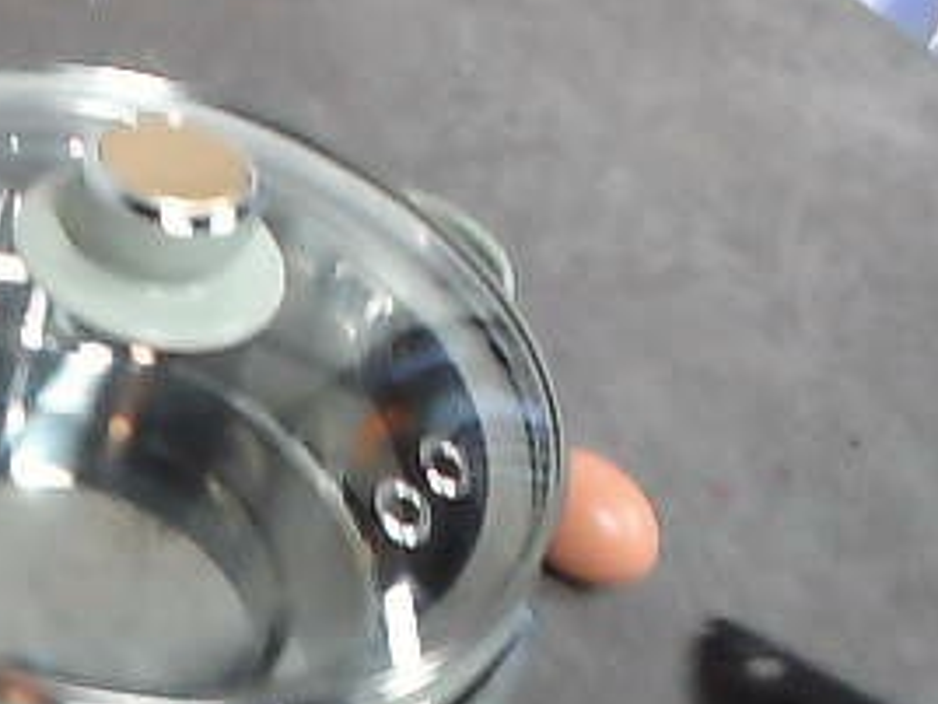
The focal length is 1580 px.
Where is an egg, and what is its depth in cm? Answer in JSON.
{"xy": [610, 530], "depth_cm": 57.0}
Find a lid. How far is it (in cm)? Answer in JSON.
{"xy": [134, 418], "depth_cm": 53.2}
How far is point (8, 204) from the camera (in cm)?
48.1
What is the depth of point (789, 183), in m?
0.85
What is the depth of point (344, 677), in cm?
36.2
